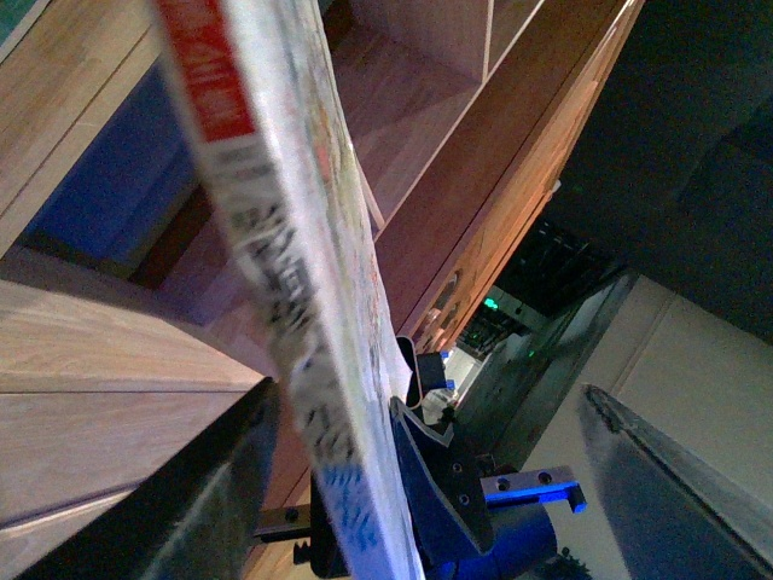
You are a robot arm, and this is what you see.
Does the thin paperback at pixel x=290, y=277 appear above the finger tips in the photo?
Yes.
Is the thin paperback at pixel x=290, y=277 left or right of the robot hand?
Left.
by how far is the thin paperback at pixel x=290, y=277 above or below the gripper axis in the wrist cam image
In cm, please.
3.5 cm up.
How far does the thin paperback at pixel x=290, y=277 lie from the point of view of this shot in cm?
7.3 cm.
